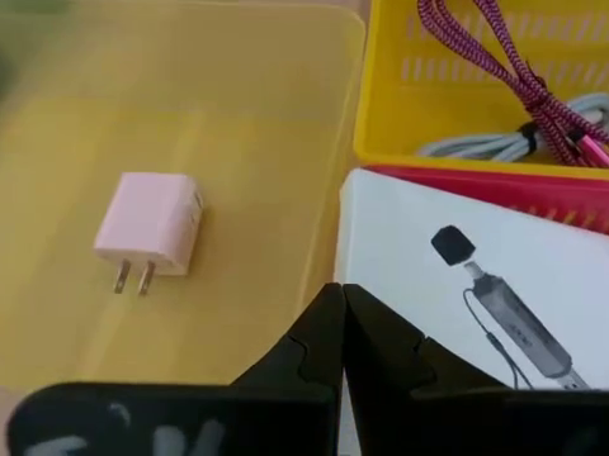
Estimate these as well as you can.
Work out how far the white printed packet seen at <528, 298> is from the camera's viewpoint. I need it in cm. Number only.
13.7

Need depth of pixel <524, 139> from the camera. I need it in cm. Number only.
19.9

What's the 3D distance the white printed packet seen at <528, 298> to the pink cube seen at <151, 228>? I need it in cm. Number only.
15.4

